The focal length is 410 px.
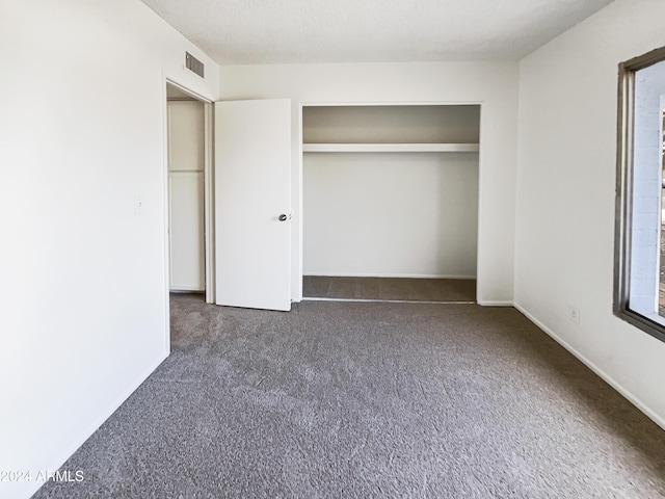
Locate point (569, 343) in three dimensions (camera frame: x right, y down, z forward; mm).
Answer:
(1800, 713, 3125)

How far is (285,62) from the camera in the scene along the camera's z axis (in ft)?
13.6

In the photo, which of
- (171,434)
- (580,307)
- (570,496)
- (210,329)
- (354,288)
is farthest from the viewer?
(354,288)

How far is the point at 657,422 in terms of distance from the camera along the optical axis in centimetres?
215

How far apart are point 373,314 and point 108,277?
245cm

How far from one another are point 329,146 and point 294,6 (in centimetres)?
242

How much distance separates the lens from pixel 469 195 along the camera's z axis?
5.54 metres

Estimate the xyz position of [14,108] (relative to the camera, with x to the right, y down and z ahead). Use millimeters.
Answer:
(-1208, -534, 1563)

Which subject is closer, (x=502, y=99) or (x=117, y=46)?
(x=117, y=46)

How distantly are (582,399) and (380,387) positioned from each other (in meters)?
1.16

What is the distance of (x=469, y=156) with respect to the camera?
18.0 ft

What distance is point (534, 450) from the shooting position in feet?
6.33

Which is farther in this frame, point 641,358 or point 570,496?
point 641,358

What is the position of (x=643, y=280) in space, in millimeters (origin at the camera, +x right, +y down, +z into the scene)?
(1929, 190, 2555)

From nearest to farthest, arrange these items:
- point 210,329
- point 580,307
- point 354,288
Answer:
point 580,307 < point 210,329 < point 354,288

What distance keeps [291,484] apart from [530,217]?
3219 mm

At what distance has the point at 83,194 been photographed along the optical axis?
2008 mm

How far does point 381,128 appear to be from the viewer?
5.44 meters

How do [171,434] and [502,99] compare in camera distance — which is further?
[502,99]

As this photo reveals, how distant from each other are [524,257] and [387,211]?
2076 mm

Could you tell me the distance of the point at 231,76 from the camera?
425 centimetres

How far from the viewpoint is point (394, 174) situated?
558cm

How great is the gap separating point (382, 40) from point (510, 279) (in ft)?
8.66
